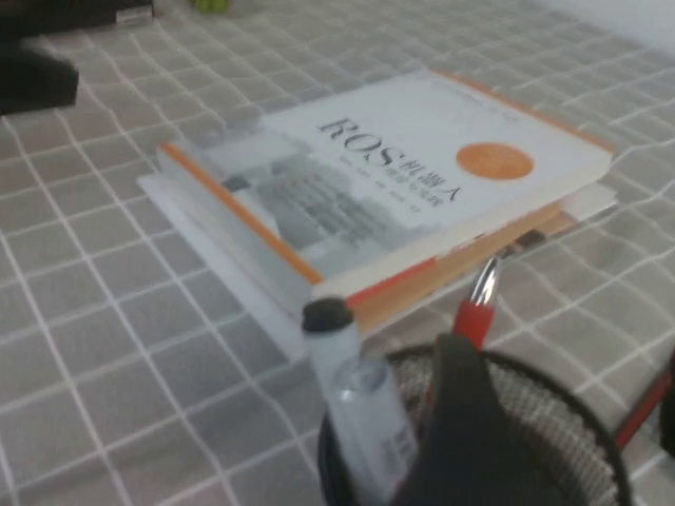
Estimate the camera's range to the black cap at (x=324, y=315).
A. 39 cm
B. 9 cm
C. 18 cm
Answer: C. 18 cm
